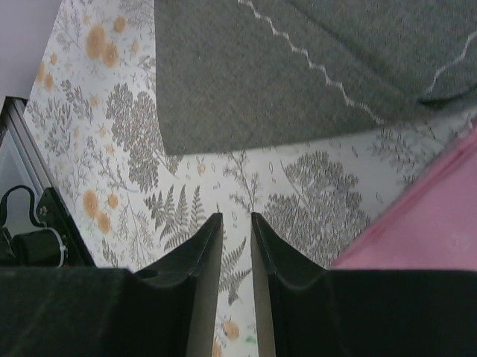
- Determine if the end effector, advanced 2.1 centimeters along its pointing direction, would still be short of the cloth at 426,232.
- No
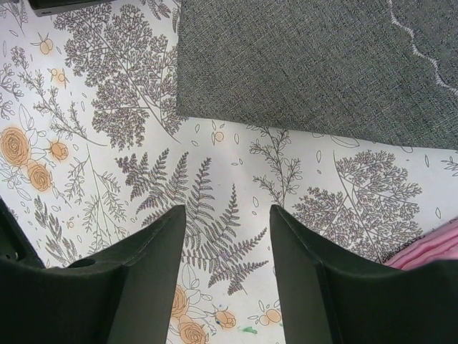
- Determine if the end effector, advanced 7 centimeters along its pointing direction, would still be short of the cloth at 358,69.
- Yes
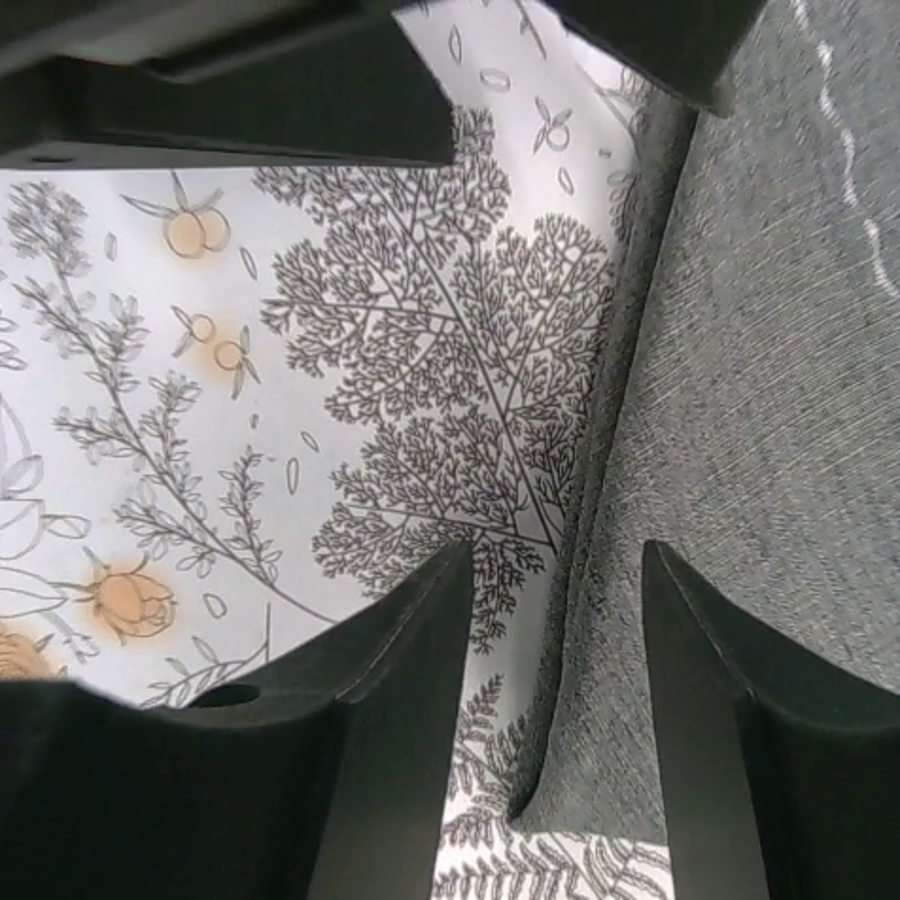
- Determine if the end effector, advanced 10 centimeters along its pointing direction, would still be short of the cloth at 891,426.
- No
